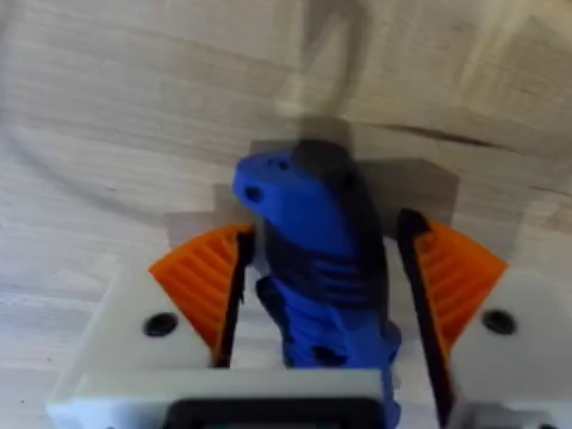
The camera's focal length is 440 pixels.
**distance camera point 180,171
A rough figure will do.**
18 centimetres

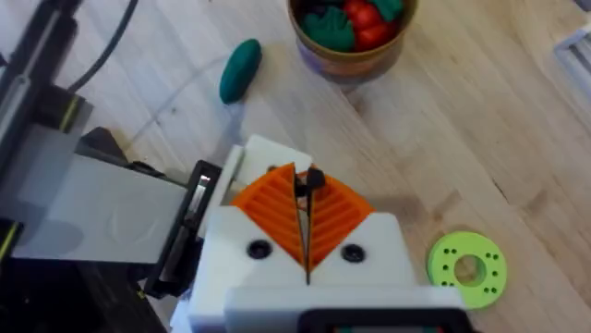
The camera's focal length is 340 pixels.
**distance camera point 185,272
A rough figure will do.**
25 centimetres

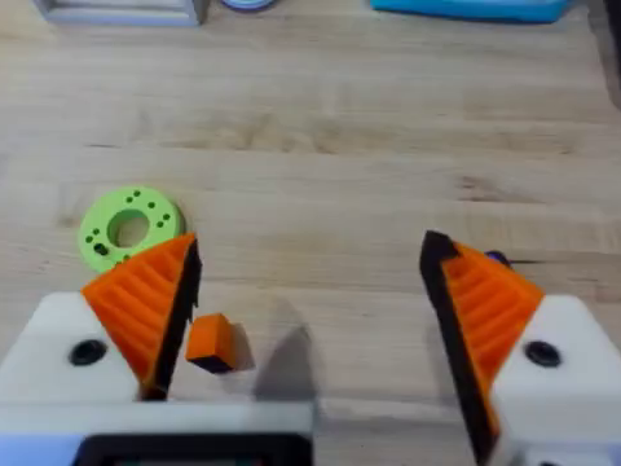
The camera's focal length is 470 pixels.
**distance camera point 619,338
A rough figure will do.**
39 centimetres

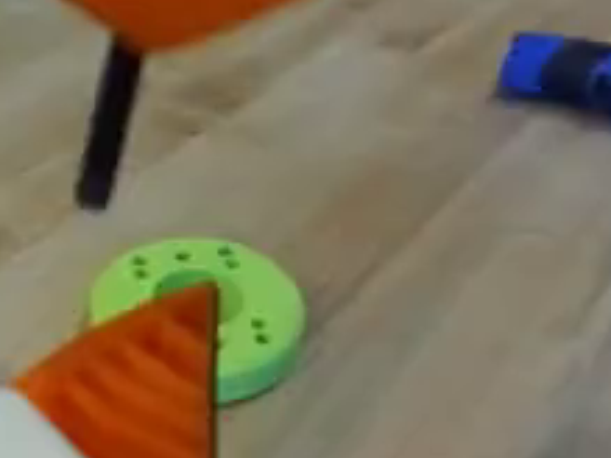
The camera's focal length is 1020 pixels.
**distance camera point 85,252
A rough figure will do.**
46 centimetres

